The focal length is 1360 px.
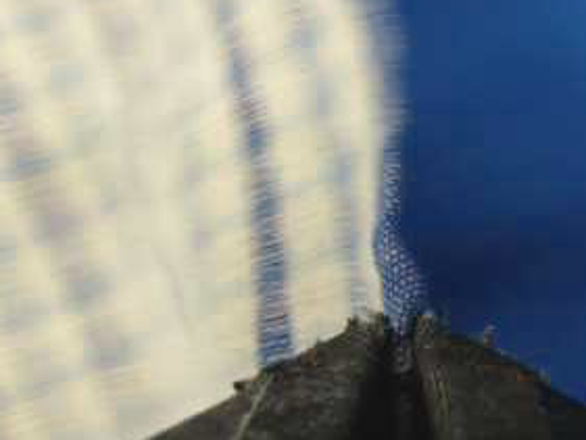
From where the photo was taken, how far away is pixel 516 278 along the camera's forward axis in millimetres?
231

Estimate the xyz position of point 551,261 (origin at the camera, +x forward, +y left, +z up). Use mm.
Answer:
(231, -44, -7)

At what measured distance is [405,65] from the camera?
0.245 metres

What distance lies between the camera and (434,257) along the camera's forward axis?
234 millimetres

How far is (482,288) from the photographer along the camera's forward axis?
0.231 metres

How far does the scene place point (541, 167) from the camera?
0.236 m

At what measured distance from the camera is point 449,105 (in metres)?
0.242

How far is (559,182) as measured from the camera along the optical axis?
235 millimetres

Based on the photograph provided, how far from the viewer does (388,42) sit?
0.246 m

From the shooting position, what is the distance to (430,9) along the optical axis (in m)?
0.248
